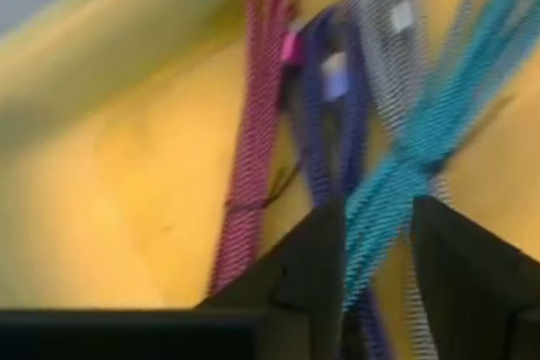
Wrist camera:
Suppose the image were accidentally flipped top-to-bottom. On which side of centre would the yellow bin @ (49, 63) then be, left or right?
Answer: Left.
Which side edge, left or right, could the stretch @ (376, 220) reach with the shorter sideways trip?
Answer: Right.
